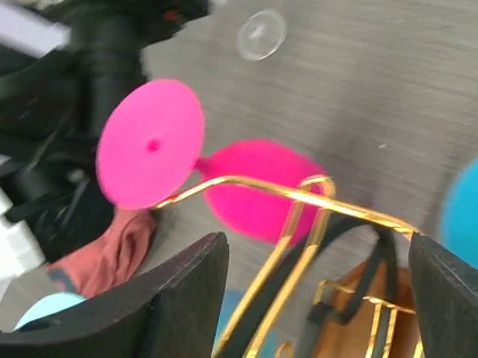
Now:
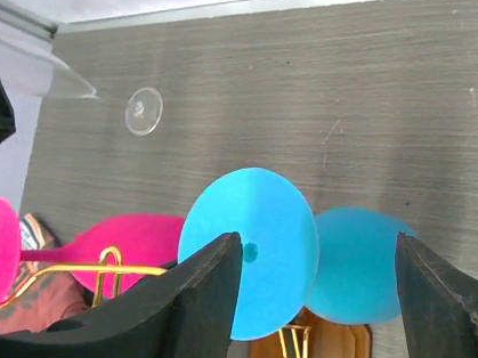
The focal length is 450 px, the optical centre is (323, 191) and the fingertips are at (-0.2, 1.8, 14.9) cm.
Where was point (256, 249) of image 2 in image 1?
out of view
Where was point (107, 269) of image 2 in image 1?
[312, 200]
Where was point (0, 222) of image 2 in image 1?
[173, 111]
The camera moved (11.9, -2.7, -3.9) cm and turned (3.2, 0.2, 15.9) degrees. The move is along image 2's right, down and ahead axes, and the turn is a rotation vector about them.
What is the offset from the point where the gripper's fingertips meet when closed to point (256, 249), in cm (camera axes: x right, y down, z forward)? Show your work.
Match in image 1: out of view, so can't triangulate
Estimated depth ~ 20.0 cm
Right of the camera = (x - centre x) * depth / focal length = (256 - 323) * 20.0 / 450 = -3.0 cm
Down from the camera = (y - centre y) * depth / focal length = (249 - 191) * 20.0 / 450 = 2.6 cm
From the fingertips = (right, down, depth) - fingertips = (-3.0, 2.6, 20.0) - (-0.2, 1.8, 14.9) = (-2.8, 0.8, 5.1) cm
Between the fingers? no
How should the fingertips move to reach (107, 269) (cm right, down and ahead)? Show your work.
Match in image 1: (312, 200)
Lens distortion: small
Corrected for the turn = (312, 200) rotated by (-3.2, -0.2, -15.9) degrees = (317, 228)
Parallax in x = 317 - 107 = 210 px
Pixels from centre = 317 - 323 = -6 px
Depth = (focal length * move right - pixels from centre * move ahead) / parallax = (450 * 11.9 - (-6) * (-3.9)) / 210 = (5355 - 23.4) / 210 = 5331.6 / 210 = 25.4 cm
Right of the camera = (x - centre x) * depth / focal length = (107 - 323) * 25.4 / 450 = -12.2 cm
Down from the camera = (y - centre y) * depth / focal length = (269 - 191) * 25.4 / 450 = 4.4 cm
From the fingertips = (right, down, depth) - fingertips = (-12.2, 4.4, 25.4) - (-0.2, 1.8, 14.9) = (-12.0, 2.6, 10.5) cm
Between the fingers? no
